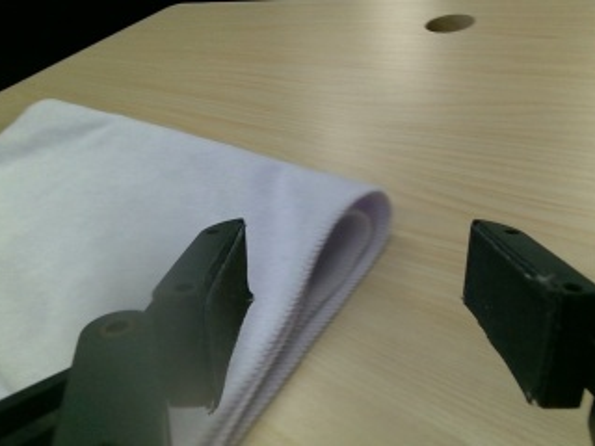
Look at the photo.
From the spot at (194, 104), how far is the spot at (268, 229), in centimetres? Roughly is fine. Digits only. 24
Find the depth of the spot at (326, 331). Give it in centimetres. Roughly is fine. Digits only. 19
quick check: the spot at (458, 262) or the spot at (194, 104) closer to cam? spot at (458, 262)
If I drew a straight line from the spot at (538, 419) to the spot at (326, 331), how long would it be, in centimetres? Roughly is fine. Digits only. 9
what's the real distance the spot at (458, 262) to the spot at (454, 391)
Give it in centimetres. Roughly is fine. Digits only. 7
